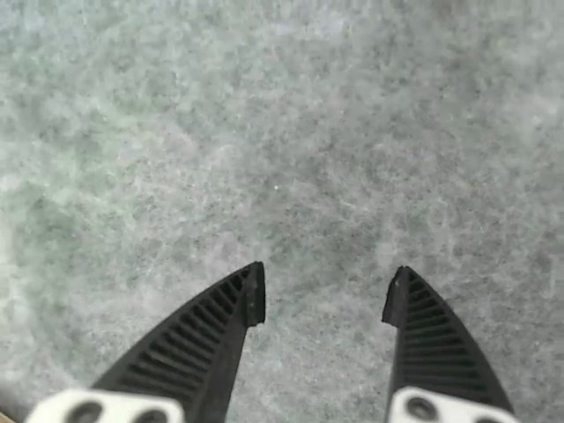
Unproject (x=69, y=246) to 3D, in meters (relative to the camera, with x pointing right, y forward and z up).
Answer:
(-0.081, 0.145, -0.013)

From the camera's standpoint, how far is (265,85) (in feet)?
0.453

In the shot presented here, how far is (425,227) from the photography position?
136 mm

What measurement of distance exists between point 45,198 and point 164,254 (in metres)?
0.048

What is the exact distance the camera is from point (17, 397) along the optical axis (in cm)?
14.9

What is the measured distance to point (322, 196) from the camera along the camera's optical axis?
0.138 m

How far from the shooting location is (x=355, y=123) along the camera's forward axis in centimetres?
13.7

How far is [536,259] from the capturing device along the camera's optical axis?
135mm

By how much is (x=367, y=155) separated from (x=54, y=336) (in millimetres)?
132

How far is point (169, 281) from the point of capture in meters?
0.143

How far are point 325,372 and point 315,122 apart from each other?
0.289 ft

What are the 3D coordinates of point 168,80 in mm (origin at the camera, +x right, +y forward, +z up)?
(-43, 140, 46)

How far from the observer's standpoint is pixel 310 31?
0.447 ft

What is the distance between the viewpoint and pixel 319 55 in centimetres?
13.7

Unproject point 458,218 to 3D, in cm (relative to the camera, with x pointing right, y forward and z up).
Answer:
(5.7, 13.5, -0.2)

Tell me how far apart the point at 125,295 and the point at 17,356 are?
49 mm

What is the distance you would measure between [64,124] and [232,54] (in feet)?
0.214

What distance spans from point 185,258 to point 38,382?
0.074 metres
